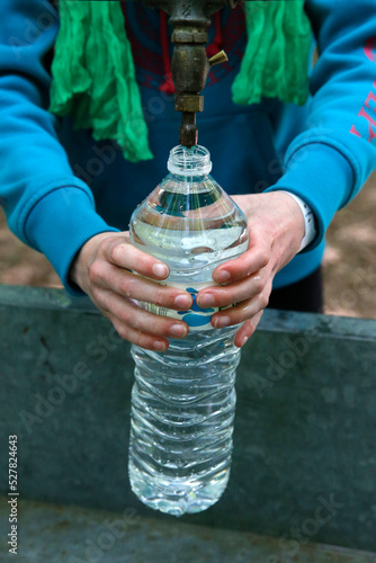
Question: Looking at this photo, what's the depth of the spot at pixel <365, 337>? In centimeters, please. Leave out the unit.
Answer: 77.6

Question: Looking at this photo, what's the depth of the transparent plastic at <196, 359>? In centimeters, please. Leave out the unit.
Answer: 79.2

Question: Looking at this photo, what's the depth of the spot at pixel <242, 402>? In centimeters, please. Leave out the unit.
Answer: 81.7

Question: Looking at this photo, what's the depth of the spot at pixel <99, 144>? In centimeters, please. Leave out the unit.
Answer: 84.5

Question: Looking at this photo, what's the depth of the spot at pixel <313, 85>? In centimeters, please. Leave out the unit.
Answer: 82.5

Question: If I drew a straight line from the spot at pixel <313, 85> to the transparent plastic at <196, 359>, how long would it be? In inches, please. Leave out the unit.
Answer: 10.0

